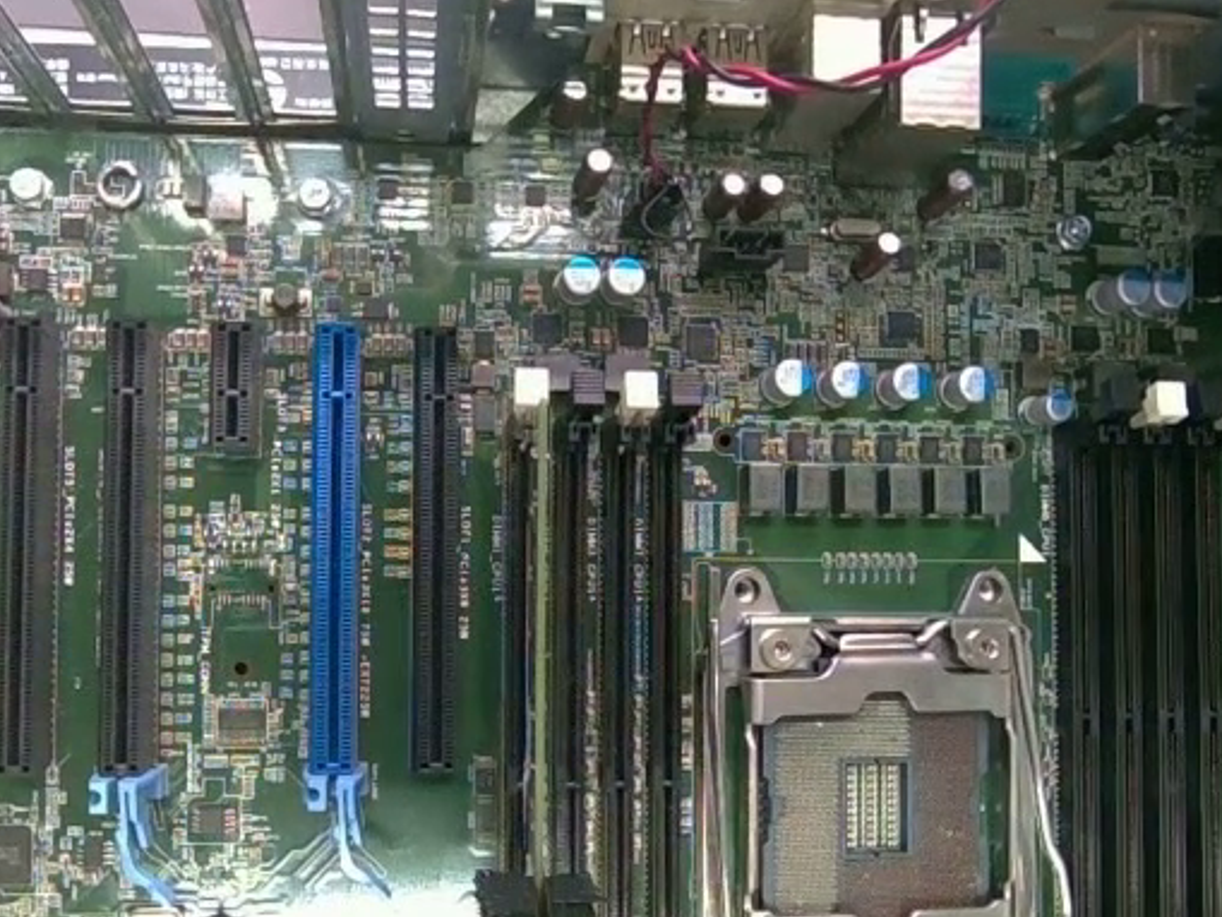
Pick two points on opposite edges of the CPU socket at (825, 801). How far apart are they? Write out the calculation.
True span ≈ 8.0 cm
Endpoints: (696, 799), (1047, 806)
Span in pixels = √((1047 − 696)² + (806 − 799)²) = 351 px
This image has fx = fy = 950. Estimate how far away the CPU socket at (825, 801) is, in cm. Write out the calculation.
Distance from the camera = focal length × true span ÷ span in pixels = 950 × 8.0 ÷ 351 = 21.7 cm
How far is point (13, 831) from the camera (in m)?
0.193
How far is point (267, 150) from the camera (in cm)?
20.2
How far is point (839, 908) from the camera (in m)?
0.205
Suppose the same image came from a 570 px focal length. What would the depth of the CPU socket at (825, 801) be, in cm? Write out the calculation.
Distance from the camera = focal length × true span ÷ span in pixels = 570 × 8.0 ÷ 351 = 13.0 cm
